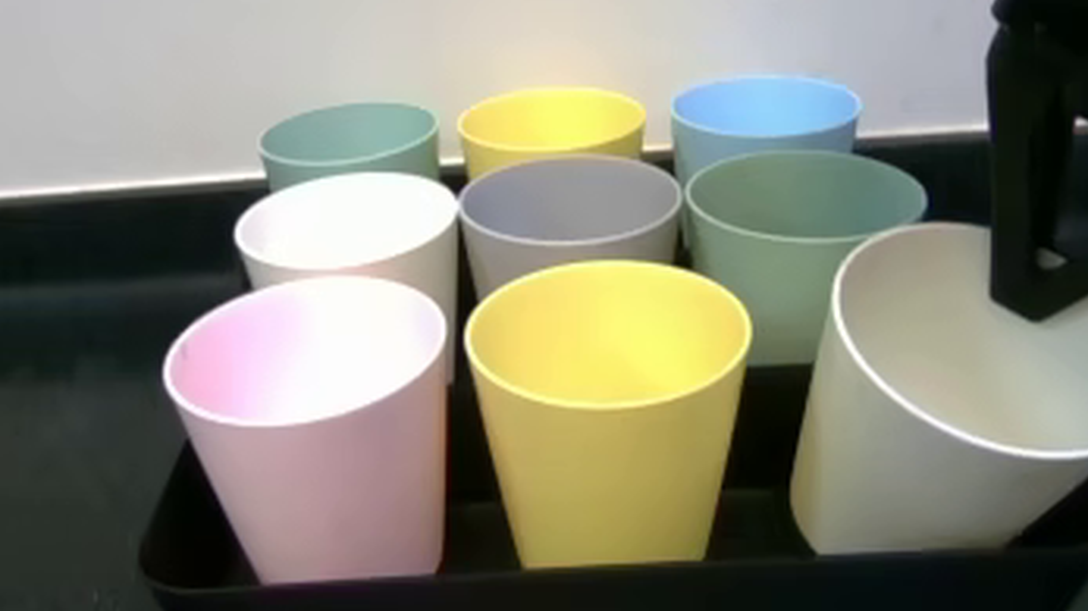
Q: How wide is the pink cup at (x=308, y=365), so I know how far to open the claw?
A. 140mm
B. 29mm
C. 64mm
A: C
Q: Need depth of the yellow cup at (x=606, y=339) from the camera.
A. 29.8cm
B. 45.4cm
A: A
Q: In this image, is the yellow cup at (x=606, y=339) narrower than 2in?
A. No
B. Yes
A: A
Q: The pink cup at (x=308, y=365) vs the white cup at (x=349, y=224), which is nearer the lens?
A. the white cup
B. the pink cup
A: B
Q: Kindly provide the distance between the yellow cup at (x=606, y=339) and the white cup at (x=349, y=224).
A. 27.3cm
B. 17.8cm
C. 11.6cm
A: C
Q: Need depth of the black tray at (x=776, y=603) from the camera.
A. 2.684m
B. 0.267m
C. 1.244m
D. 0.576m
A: B
